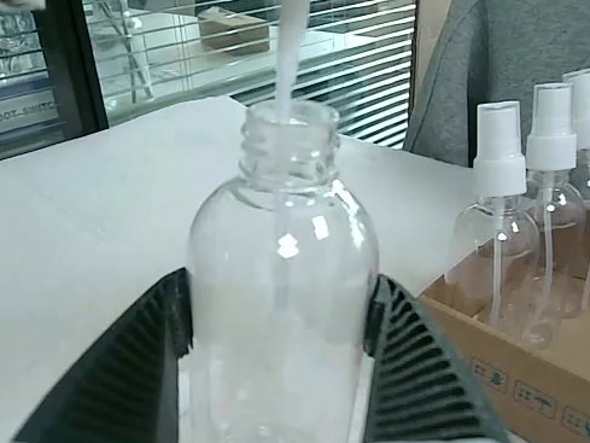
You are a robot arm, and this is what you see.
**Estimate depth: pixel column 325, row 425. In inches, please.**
About 5.4 inches.

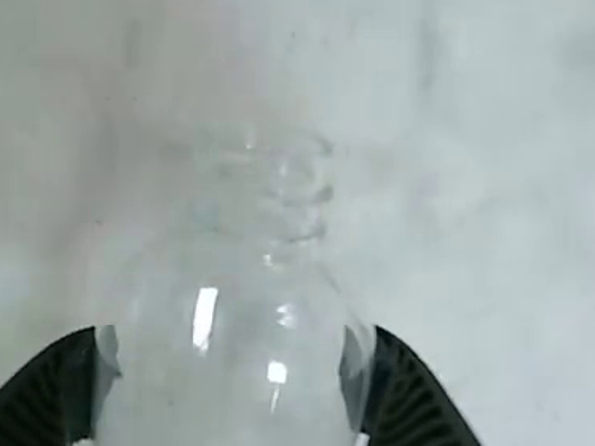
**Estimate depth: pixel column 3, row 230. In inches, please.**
About 5.4 inches.

